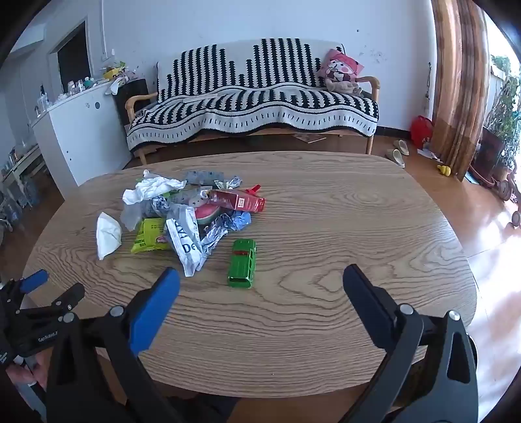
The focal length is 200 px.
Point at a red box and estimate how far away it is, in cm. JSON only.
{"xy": [232, 198], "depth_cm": 30.1}
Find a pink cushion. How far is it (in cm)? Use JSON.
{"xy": [339, 66], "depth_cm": 110.5}
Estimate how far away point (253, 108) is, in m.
1.004
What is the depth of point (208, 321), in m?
0.225
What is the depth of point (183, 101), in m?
1.129
